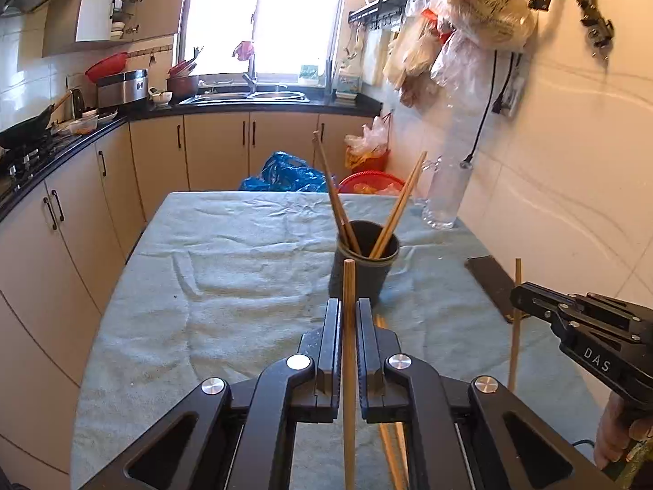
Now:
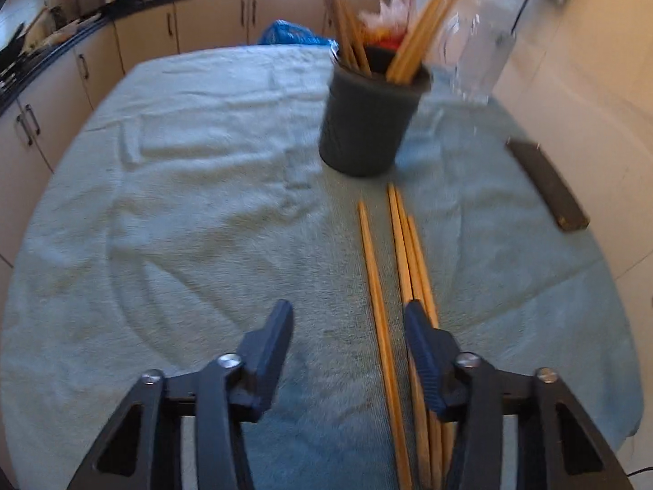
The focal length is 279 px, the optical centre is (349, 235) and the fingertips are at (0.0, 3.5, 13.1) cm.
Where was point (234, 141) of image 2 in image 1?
[270, 286]
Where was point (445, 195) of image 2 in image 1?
[414, 317]
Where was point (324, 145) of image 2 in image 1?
[332, 291]
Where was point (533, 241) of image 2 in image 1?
[483, 336]
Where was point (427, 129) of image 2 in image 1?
[402, 268]
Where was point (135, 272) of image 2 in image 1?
[216, 373]
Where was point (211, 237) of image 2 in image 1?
[268, 353]
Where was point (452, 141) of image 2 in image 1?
[421, 273]
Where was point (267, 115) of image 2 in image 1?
[288, 265]
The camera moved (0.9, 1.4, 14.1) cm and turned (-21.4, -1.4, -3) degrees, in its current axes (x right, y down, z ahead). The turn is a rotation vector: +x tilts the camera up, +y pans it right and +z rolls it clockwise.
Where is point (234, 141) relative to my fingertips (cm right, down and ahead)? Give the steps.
Match in image 1: (270, 286)
Lens distortion: too large to triangulate
Depth ≈ 24.5 cm
Right of the camera ≈ -11.3 cm
Down from the camera ≈ -9.2 cm
From the fingertips = (right, down, depth) − fingertips = (-11.3, -9.2, 24.5) − (0.0, 3.5, 13.1) = (-11.3, -12.7, 11.4) cm
If I closed now, would that point be between the fingertips? no
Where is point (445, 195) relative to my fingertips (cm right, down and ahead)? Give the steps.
Match in image 1: (414, 317)
Lens distortion: small
Corrected for the turn = (414, 317) rotated by (21.4, 1.4, 3) degrees = (417, 214)
Disparity in x = 417 − 445 = -28 px
Pixels from centre = 417 − 349 = 68 px
Depth = (focal length × move right − pixels from centre × move ahead) / disparity = (279 × 0.9 − 68 × 14.1) / (-28) = (251.1 − 958.8) / (-28) = -707.7 / (-28) = 25.3 cm
Right of the camera ≈ 9.1 cm
Down from the camera ≈ -3.8 cm
From the fingertips = (right, down, depth) − fingertips = (9.1, -3.8, 25.3) − (0.0, 3.5, 13.1) = (9.1, -7.3, 12.2) cm
If I closed now, would that point be between the fingertips? no
